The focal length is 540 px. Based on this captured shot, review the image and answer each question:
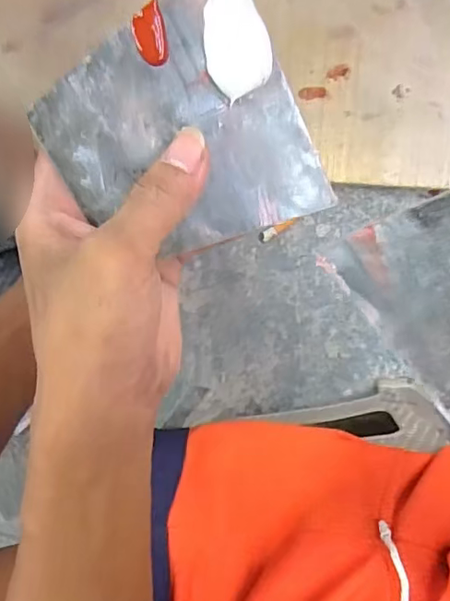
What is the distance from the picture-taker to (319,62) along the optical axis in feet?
1.680

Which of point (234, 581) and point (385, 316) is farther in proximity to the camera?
point (234, 581)

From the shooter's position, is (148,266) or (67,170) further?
(67,170)

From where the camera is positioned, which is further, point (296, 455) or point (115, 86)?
point (296, 455)

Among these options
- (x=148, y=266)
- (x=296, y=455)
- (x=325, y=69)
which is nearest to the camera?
(x=148, y=266)

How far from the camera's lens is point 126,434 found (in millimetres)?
232

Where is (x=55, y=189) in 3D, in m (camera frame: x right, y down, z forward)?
(-0.069, -0.045, 0.218)

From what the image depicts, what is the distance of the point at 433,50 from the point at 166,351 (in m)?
0.433

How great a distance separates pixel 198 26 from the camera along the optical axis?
20.9 centimetres

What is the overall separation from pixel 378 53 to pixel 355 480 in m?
0.382

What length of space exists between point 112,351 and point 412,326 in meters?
0.129

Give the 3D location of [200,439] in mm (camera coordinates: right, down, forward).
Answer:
(-22, 126, 483)

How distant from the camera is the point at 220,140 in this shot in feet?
0.731

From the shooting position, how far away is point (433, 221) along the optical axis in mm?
211

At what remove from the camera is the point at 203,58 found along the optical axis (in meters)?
0.212

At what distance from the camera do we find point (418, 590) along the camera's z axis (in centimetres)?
31.8

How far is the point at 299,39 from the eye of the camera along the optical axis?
0.512 meters

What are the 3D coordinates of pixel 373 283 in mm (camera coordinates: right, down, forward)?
(64, -7, 237)

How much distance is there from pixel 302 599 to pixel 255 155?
0.275m

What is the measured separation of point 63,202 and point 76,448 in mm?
101

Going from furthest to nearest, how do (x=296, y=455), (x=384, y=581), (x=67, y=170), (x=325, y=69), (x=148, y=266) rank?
(x=325, y=69) → (x=296, y=455) → (x=384, y=581) → (x=67, y=170) → (x=148, y=266)

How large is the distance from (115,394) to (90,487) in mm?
45

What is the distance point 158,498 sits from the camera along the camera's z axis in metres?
0.396
